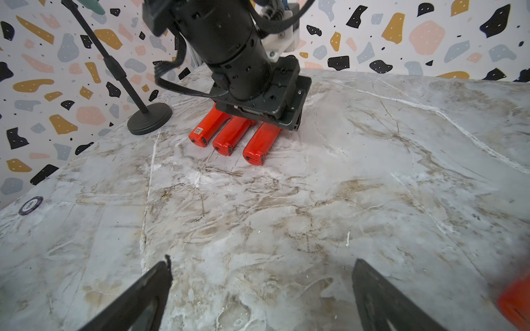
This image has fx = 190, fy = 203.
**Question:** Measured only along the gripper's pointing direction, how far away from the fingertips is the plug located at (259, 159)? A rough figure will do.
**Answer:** 22 centimetres

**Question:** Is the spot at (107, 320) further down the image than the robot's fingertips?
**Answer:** yes

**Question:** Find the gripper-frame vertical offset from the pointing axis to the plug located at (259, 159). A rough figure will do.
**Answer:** 4 centimetres down

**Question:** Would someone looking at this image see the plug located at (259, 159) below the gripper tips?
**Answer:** no

